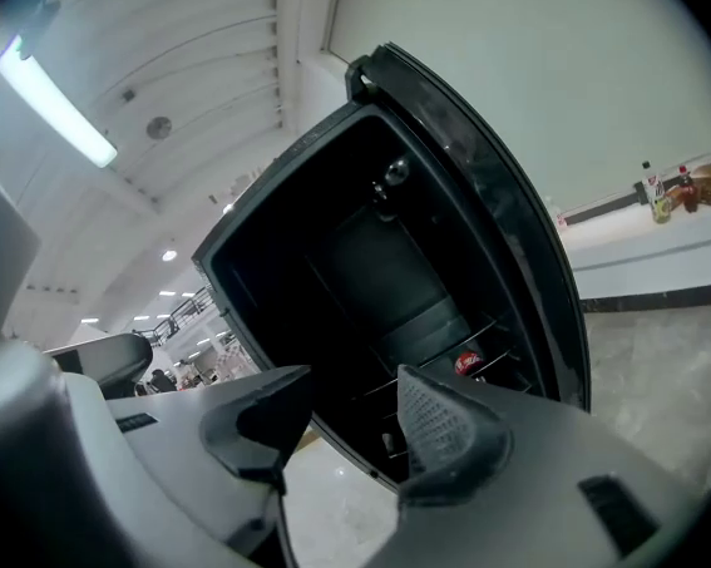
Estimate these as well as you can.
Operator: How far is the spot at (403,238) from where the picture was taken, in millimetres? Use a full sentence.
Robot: Relative to the camera, the spot at (403,238) sits at a depth of 507 millimetres.
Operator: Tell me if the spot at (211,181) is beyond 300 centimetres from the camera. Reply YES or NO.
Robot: NO
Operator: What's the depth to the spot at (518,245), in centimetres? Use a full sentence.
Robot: Looking through the camera, the spot at (518,245) is about 15.3 centimetres away.
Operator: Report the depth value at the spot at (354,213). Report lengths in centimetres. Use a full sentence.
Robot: The z-distance from the camera to the spot at (354,213) is 50.2 centimetres.
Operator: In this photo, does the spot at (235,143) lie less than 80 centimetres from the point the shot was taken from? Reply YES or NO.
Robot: NO
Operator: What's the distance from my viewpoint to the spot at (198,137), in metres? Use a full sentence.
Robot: From the viewpoint of this photo, the spot at (198,137) is 1.376 metres away.
